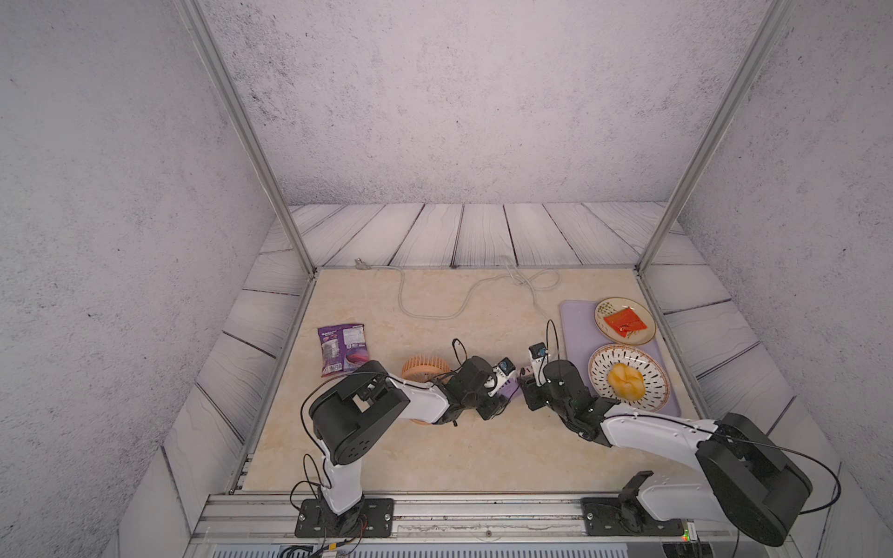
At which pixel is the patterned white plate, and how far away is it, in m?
(609, 355), 0.983 m
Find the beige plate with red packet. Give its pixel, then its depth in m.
(624, 319), 1.064 m
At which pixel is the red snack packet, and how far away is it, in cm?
(625, 321), 105.2 cm
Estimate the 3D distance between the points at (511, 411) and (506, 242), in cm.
55.4
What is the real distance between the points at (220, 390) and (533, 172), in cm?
96.4
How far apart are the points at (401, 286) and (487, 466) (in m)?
0.616
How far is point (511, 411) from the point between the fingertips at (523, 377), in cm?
9.6
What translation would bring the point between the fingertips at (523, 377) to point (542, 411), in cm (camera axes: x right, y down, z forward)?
4.8, 8.9, 0.8
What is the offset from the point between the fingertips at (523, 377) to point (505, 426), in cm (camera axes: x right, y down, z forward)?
-4.9, 11.7, -1.9
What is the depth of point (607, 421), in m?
0.608
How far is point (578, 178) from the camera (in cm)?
101.1
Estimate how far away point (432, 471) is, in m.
0.815
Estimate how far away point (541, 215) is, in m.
1.108
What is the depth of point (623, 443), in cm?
59.7
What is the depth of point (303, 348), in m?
1.032
